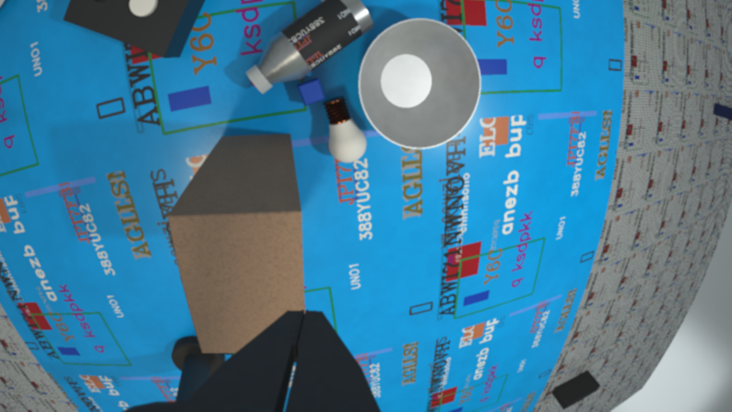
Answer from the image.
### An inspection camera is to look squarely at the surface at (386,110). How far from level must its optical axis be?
about 39 deg

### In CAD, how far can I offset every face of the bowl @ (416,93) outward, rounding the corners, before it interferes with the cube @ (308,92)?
about 45 millimetres

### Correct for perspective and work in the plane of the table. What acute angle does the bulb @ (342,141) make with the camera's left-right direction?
about 74 deg

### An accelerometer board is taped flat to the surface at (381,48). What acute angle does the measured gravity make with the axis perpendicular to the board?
about 55 deg

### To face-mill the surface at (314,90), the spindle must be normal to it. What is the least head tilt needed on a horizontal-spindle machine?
about 89 deg

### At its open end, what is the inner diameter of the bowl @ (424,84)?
about 137 millimetres

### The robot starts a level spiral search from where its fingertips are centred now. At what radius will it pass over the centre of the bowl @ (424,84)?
about 156 millimetres

